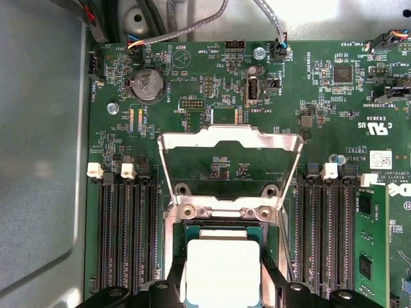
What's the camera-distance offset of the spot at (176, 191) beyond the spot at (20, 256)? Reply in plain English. Estimated 1.8 inches.
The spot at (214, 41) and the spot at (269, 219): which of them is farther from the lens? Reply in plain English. It's the spot at (214, 41).
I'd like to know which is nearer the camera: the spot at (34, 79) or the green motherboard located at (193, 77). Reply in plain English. The spot at (34, 79) is the nearer one.
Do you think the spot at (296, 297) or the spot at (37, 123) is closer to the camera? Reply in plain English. The closer one is the spot at (296, 297).
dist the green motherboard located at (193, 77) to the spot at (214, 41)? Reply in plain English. Just about 1.4 inches.
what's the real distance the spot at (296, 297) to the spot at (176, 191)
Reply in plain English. Close to 3.6 inches.
